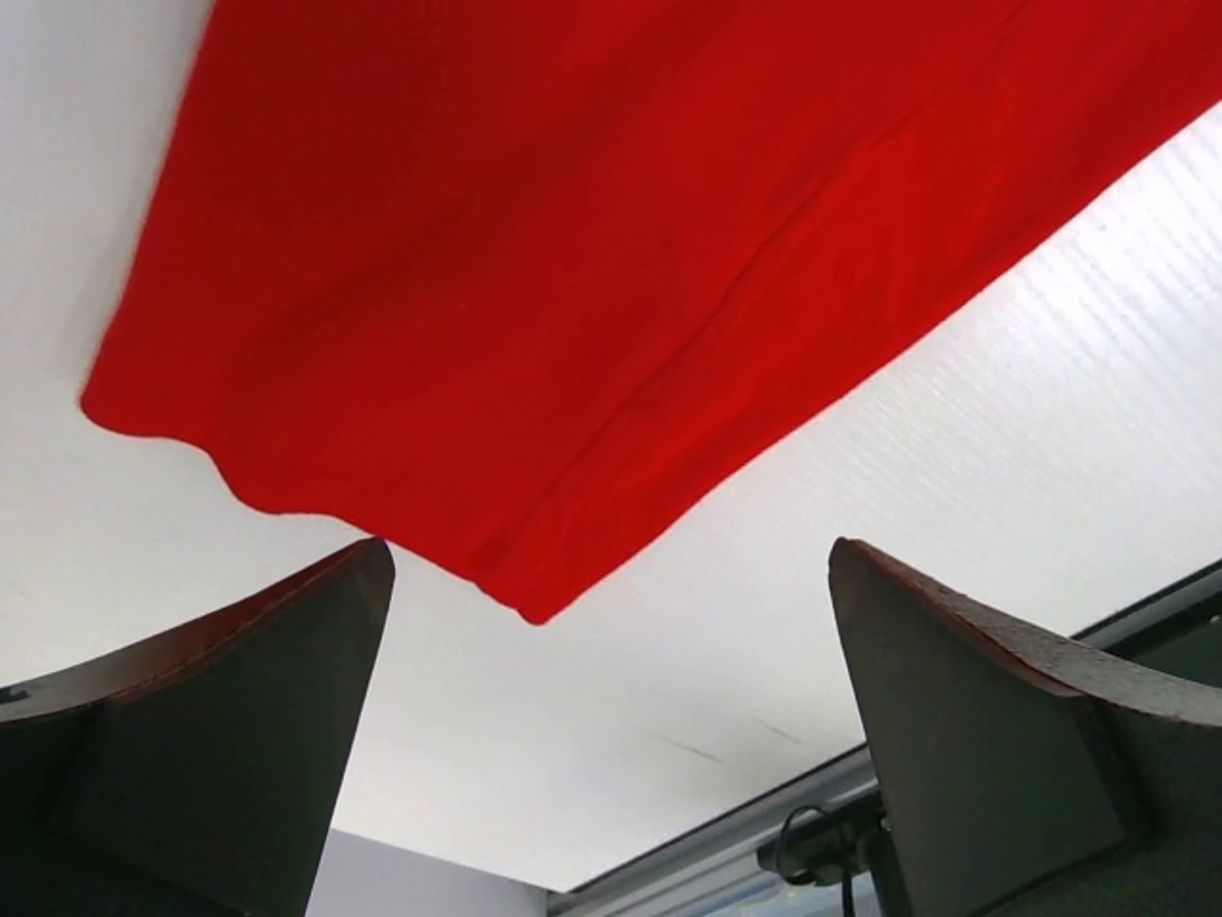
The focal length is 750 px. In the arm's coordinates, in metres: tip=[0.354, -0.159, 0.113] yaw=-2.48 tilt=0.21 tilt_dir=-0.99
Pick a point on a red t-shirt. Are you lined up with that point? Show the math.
Red t-shirt: at (632, 249)
Where the gripper would land: (605, 328)
Offset right in the image ≈ 0.008 m
Offset up in the image ≈ 0.024 m
Image right, in the arm's axes = (cos(yaw), sin(yaw)) = (cos(-2.48), sin(-2.48)) = (-0.789, -0.614)
Image up, in the arm's axes = (-sin(yaw), cos(yaw)) = (0.614, -0.789)
Move = offset right · image right + offset up · image up = 0.008 · (-0.789, -0.614) + 0.024 · (0.614, -0.789) = (0.008, -0.024) m
Target = tip + move = (0.354, -0.159) + (0.008, -0.024) = (0.362, -0.183) m
Length of the move = √(0.008² + (-0.024)²) = 0.025 m
Lined up (within 0.02 m)? 0.025 ≥ 0.02, so no
